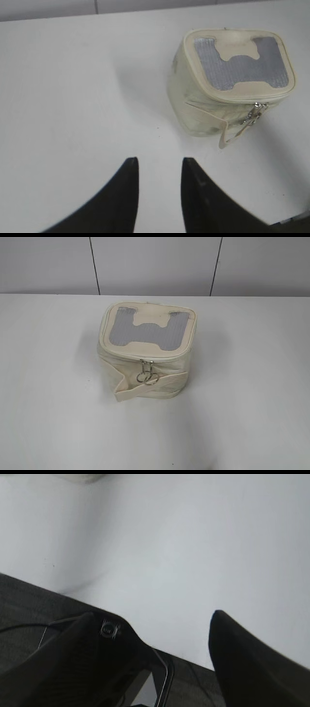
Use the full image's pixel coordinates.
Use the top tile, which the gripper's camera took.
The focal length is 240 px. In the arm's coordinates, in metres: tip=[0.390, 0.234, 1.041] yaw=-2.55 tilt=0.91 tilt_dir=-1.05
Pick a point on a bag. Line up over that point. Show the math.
Bag: pixel (193, 107)
Spot straight below the gripper: (139, 229)
Error right in the image: about 0.081 m
Error up in the image: about 0.180 m
Image right, in the arm's axes = (cos(yaw), sin(yaw)) = (cos(-2.55), sin(-2.55)) = (-0.830, -0.558)
Image up, in the arm's axes = (-sin(yaw), cos(yaw)) = (0.558, -0.830)
Move = error right * image right + error up * image up = 0.081 * (-0.830, -0.558) + 0.180 * (0.558, -0.830) = (0.033, -0.195) m
Target = tip + move = (0.390, 0.234) + (0.033, -0.195) = (0.423, 0.039) m
Length of the move = sqrt(0.033^2 + (-0.195)^2) = 0.198 m
Lined up to begin with (within 0.02 m)? 0.198 >= 0.02, so no
